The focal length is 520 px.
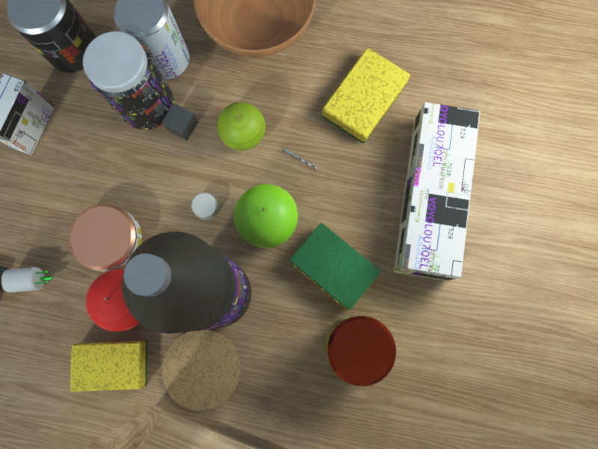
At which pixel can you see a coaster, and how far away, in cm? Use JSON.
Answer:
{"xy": [201, 370], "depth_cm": 65.8}

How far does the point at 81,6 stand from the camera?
75.3 centimetres

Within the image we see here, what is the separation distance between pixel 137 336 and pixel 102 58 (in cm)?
34.2

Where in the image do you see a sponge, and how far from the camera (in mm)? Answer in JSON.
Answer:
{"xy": [335, 266], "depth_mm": 654}

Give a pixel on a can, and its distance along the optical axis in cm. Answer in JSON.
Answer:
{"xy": [360, 349], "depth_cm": 55.7}

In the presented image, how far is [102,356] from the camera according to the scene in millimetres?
642

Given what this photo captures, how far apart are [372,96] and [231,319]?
0.343 metres

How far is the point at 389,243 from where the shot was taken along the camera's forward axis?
0.687 m

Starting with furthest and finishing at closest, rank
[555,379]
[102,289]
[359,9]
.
[359,9], [555,379], [102,289]

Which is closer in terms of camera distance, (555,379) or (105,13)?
(555,379)

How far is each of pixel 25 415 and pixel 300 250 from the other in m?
0.404

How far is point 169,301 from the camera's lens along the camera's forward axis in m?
0.403

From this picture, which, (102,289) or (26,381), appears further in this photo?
(26,381)

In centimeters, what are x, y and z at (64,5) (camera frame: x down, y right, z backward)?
(-26.7, -28.6, -63.6)

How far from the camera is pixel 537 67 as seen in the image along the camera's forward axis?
0.726 metres

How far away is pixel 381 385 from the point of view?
0.656m

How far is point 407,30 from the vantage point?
0.739 m

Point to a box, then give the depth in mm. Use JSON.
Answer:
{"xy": [22, 114], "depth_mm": 666}

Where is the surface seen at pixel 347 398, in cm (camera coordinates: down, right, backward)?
(21.8, 6.1, -65.4)

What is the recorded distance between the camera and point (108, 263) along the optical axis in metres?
0.653

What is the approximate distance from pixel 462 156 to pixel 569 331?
0.863 feet
